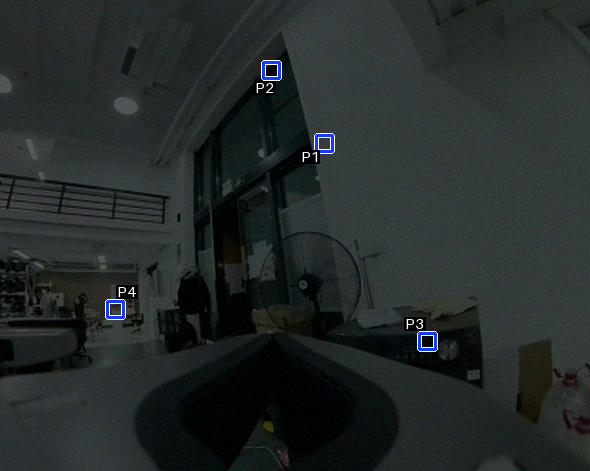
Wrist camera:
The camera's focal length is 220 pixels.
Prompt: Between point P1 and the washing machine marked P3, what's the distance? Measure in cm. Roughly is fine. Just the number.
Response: 176

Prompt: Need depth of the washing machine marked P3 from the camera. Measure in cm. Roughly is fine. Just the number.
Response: 62

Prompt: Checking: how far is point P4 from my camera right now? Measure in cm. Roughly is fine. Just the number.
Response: 645

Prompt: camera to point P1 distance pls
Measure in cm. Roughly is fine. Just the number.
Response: 191

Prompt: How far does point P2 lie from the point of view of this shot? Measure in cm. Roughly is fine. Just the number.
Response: 310

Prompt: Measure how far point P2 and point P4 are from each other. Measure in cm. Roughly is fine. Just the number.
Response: 921

